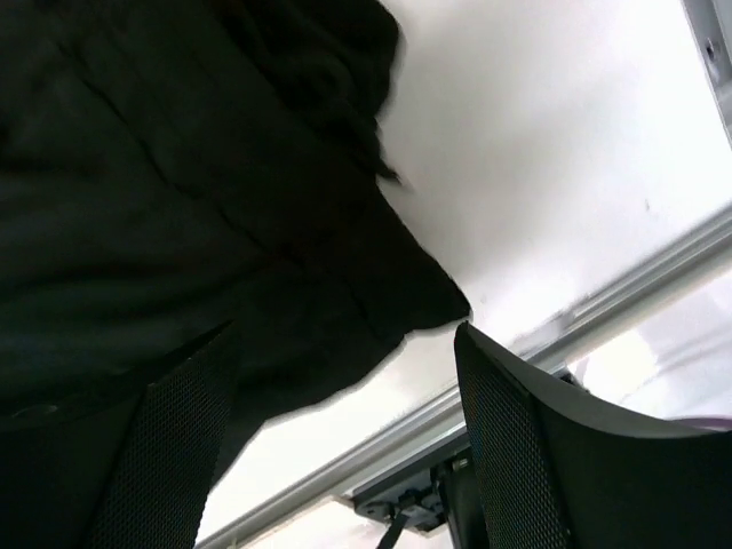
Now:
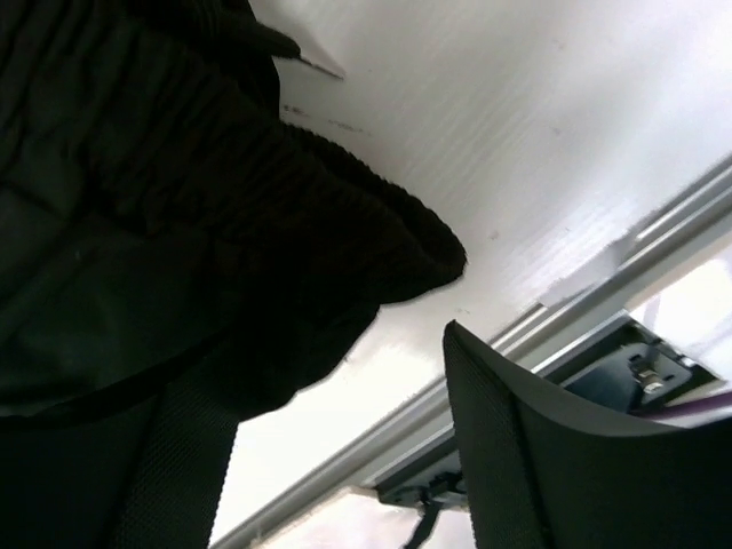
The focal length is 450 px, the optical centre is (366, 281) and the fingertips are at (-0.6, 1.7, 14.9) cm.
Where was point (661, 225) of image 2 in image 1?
[594, 307]
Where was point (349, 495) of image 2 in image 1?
[331, 503]
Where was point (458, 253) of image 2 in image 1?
[465, 298]
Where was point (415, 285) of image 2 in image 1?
[437, 316]
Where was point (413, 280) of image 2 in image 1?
[436, 312]
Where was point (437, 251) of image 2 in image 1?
[454, 288]
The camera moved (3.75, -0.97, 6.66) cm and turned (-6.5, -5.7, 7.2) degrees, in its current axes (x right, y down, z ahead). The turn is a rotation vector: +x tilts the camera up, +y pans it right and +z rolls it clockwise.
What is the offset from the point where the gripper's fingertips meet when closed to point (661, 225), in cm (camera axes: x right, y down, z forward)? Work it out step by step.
In image 1: (594, 307)
Lens distortion: small
Corrected for the turn = (594, 307) rotated by (6.5, 5.7, -7.2) degrees = (653, 222)
Parallax in x = 653 − 661 = -8 px, too small to triangulate
Depth by eye ≈ 18.8 cm
Right of the camera ≈ 12.5 cm
Down from the camera ≈ -2.4 cm
Offset = (right, down, depth) − fingertips = (12.5, -2.4, 18.8) − (-0.6, 1.7, 14.9) = (13.1, -4.1, 3.9) cm
Between the fingers? no
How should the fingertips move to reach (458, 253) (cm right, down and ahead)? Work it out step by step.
In image 1: (465, 298)
Lens distortion: small
Corrected for the turn = (465, 298) rotated by (6.5, 5.7, -7.2) degrees = (512, 231)
Parallax in x = 512 − 458 = 54 px
Pixels from centre = 512 − 366 = 146 px
Depth = (focal length × move right − pixels from centre × move ahead) ÷ parallax = (450 × 3.75 − 146 × 6.66) ÷ 54 = (1687.5 − 972.36) ÷ 54 = 715.14 ÷ 54 = 13.2 cm
Right of the camera = (x − centre x) × depth ÷ focal length = (458 − 366) × 13.2 ÷ 450 = 2.7 cm
Down from the camera = (y − centre y) × depth ÷ focal length = (253 − 281) × 13.2 ÷ 450 = -0.8 cm
Offset = (right, down, depth) − fingertips = (2.7, -0.8, 13.2) − (-0.6, 1.7, 14.9) = (3.3, -2.5, -1.7) cm
Between the fingers? no
